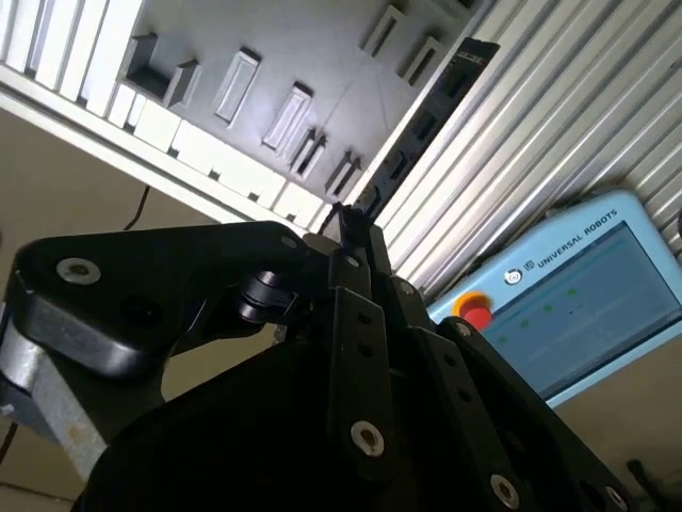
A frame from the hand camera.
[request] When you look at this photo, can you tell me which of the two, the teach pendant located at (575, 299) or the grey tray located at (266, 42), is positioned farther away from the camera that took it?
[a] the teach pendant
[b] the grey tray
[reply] [a]
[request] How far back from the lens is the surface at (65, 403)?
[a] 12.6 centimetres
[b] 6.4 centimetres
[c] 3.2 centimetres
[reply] [b]
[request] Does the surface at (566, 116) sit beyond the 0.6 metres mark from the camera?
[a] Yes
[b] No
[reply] [b]
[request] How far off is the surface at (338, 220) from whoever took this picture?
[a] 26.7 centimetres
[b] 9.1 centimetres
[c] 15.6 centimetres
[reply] [c]
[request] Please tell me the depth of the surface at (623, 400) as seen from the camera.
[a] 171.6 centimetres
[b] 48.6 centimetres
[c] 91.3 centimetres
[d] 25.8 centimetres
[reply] [a]
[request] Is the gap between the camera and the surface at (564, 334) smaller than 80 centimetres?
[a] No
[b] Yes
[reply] [b]
